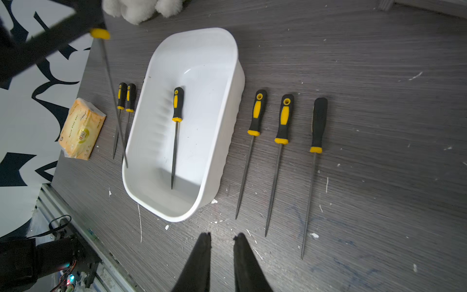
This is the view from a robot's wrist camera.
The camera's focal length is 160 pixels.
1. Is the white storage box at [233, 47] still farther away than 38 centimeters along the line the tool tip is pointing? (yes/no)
no
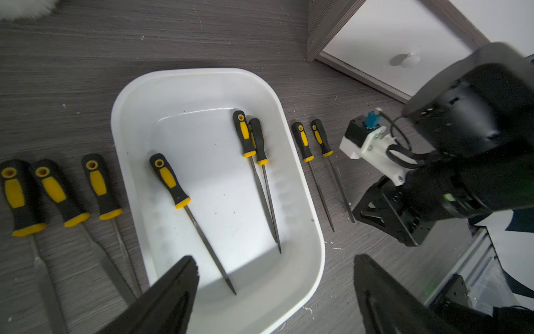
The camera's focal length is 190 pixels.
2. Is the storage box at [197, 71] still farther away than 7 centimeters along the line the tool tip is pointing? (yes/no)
yes
